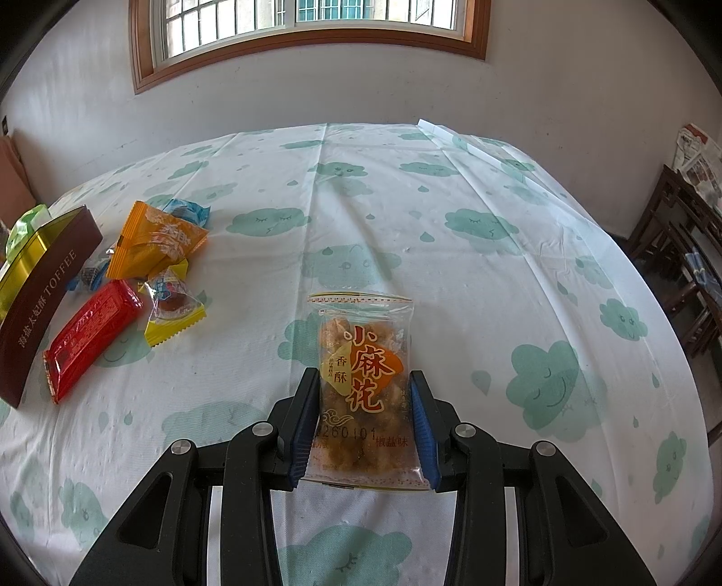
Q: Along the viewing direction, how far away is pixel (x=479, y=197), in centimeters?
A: Estimated at 25.8 cm.
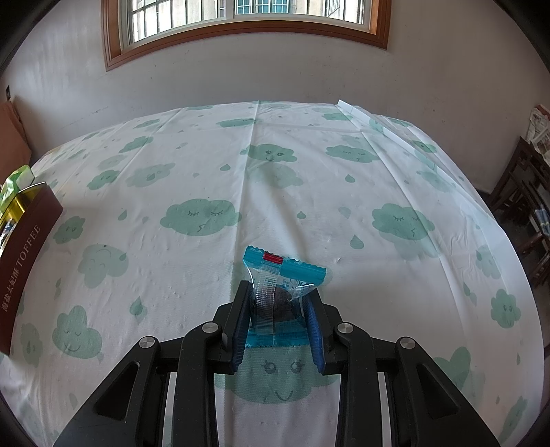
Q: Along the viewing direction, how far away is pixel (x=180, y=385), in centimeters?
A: Estimated at 4.6 cm.
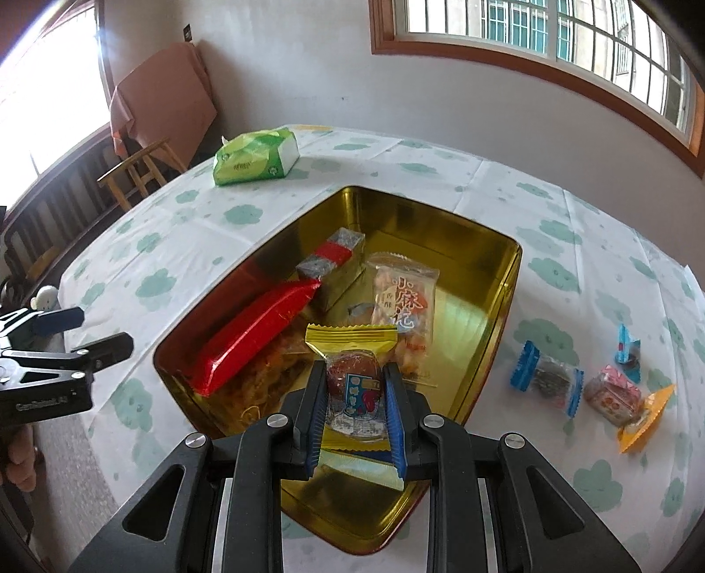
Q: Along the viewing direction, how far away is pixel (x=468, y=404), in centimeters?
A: Estimated at 12.0 cm.
